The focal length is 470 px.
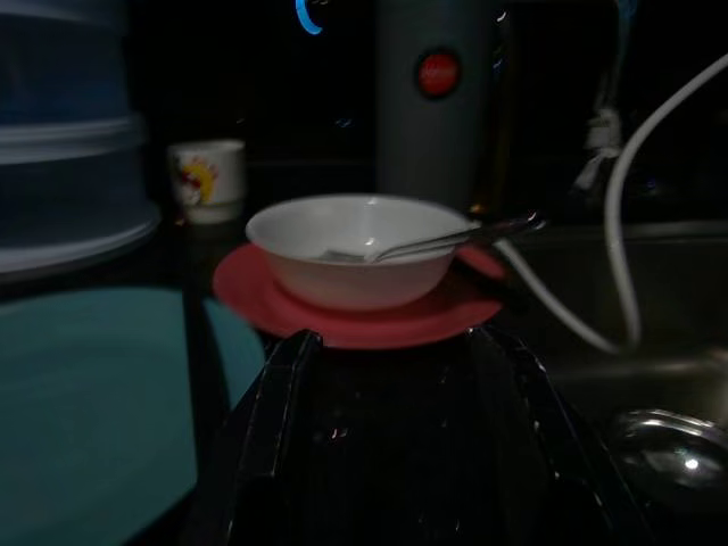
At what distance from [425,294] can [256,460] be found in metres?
0.243

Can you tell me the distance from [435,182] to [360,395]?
28.4cm

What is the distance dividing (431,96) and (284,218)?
0.617 ft

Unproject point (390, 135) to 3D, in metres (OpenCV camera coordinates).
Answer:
(0.024, -0.134, 0.464)

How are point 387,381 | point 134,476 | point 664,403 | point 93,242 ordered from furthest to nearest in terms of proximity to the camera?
1. point 664,403
2. point 93,242
3. point 387,381
4. point 134,476

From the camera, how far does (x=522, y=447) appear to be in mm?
75

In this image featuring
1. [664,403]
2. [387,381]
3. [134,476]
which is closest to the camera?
[134,476]

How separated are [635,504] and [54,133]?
429 millimetres

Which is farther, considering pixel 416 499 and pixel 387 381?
pixel 387 381

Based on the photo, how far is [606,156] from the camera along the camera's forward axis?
54.9 cm

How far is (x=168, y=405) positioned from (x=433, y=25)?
37.3cm

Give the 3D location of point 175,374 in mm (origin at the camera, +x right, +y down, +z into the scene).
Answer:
(-103, 57, 249)

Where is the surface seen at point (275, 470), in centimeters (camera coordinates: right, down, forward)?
(-1.3, 2.8, 6.5)

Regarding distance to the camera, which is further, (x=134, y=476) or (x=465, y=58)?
(x=465, y=58)

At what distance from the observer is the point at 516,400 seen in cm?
7.9

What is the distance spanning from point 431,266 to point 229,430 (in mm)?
222

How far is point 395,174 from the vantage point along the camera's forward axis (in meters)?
0.476

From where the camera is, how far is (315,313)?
11.98 inches

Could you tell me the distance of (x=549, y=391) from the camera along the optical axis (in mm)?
79

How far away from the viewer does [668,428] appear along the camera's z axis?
1.476 feet

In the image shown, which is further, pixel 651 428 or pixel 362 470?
pixel 651 428

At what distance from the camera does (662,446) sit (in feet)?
1.414

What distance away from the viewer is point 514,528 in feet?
0.243
